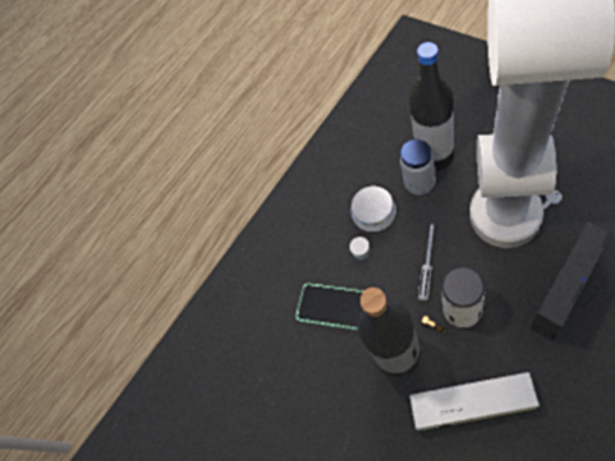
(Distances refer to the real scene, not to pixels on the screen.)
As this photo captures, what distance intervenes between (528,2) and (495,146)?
27.3 cm

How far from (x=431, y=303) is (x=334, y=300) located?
172 millimetres

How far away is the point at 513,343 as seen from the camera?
84.8cm

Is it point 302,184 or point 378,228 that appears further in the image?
point 302,184

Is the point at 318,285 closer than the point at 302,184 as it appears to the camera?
Yes

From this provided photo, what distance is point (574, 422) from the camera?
780 mm

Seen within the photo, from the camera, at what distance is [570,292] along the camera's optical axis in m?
0.765

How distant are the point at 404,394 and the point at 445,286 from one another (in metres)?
0.199

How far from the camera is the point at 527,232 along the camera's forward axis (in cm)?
88.1

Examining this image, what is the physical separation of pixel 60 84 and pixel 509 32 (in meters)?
2.269

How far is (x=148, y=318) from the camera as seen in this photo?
1.738 m

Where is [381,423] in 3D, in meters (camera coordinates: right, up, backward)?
(0.119, -0.305, -0.855)

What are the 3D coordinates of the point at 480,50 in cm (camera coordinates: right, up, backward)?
(38.6, 40.2, -111.2)

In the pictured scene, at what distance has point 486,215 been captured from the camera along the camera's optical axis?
914 millimetres

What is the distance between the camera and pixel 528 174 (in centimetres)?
72.7

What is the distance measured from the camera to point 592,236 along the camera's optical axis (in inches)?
31.06
